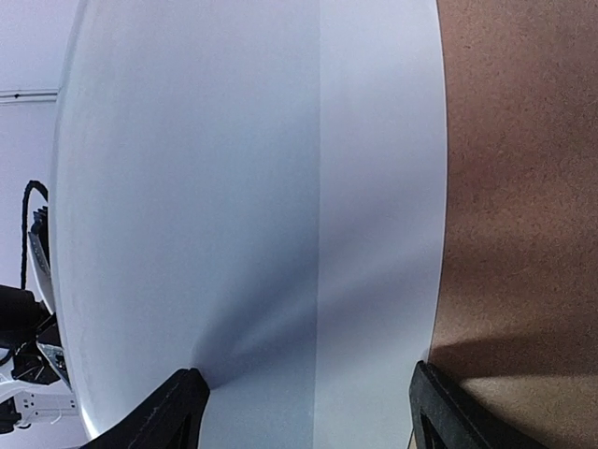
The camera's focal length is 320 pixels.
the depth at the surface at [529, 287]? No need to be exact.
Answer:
68 millimetres from the camera.
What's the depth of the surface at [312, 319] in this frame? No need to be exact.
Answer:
It's 123 millimetres away.
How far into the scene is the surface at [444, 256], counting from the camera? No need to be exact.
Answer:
About 89 millimetres from the camera.
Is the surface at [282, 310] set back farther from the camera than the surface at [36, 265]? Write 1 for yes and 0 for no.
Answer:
0
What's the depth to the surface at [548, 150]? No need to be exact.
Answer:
Close to 62 millimetres.
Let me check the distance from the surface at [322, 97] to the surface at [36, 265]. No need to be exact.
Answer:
I'd say 247 millimetres.
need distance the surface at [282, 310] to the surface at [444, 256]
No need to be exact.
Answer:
Estimated: 70 millimetres.
